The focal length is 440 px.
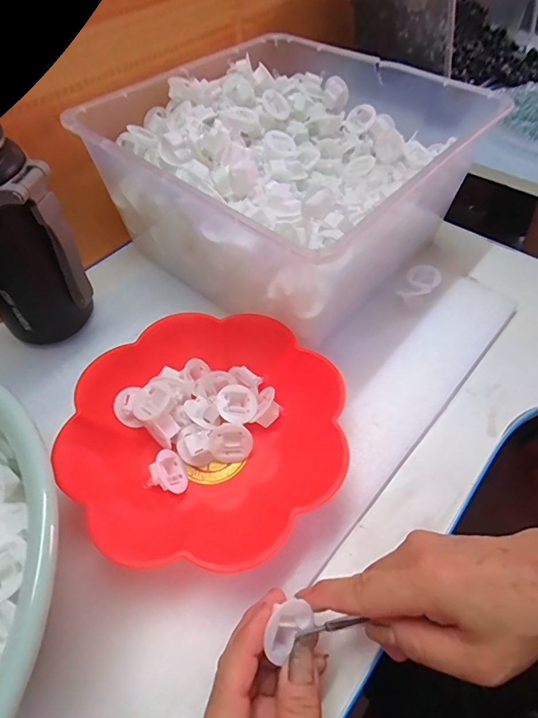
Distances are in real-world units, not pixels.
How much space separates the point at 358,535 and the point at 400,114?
50.1cm

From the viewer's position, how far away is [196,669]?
26.5 cm

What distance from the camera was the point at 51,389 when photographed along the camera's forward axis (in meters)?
0.39

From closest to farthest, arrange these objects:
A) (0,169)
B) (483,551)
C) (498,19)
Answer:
(483,551)
(0,169)
(498,19)

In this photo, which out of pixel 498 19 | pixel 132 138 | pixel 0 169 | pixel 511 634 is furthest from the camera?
pixel 498 19

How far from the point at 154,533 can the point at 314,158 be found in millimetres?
384

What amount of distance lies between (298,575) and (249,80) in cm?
46.8

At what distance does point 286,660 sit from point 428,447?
194 millimetres

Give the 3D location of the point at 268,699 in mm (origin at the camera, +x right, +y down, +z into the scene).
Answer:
(0, 183, 239)

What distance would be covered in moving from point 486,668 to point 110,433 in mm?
274

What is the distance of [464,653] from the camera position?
0.21 m

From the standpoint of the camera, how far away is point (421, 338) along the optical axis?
41.7 cm

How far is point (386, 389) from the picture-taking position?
0.38m

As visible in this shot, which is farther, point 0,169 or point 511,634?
point 0,169

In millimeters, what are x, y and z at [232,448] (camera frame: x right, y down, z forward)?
(-28, 69, 342)

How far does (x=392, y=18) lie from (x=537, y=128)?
21.1 cm

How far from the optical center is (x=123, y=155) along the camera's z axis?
0.36 meters

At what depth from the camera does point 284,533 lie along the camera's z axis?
268 mm

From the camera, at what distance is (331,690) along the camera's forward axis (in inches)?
10.52

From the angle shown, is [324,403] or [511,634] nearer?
[511,634]

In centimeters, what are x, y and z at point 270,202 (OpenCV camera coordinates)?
(0.1, -13.5, 38.4)

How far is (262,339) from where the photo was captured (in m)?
0.38

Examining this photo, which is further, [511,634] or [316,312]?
[316,312]
